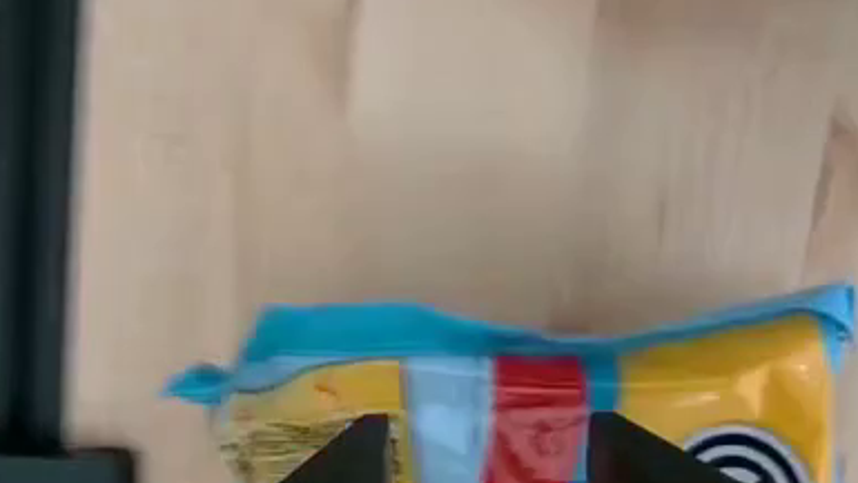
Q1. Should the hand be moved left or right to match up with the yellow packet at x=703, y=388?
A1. Right

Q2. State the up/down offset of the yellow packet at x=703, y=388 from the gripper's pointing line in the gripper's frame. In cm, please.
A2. 0.9 centimetres up

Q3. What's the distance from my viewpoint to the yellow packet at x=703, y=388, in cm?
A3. Roughly 10.5 centimetres

